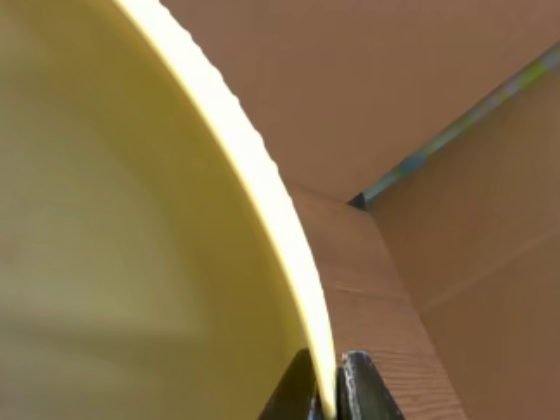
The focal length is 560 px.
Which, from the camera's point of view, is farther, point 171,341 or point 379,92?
point 379,92

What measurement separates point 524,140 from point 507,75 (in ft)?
0.315

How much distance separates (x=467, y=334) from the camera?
2.494 feet

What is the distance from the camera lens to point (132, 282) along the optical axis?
0.118 meters

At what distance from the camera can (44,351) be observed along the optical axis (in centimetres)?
13.5

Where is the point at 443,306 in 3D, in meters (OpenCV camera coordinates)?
(0.234, 0.137, 0.790)

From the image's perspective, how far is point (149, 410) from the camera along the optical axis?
12.7 cm

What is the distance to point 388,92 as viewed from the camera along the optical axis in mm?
694

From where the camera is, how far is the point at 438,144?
0.839m

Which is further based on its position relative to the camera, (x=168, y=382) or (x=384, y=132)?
(x=384, y=132)

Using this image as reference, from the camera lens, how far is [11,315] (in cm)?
13.5

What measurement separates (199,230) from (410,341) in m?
0.690

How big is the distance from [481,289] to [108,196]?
725 millimetres

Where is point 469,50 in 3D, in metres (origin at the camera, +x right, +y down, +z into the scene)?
(0.237, -0.199, 0.673)

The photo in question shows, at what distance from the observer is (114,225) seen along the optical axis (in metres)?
0.116

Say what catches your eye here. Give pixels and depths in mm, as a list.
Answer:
- yellow-green plate (9, 213): 125 mm

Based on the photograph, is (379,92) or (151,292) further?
(379,92)

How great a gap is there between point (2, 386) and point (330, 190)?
0.707 m
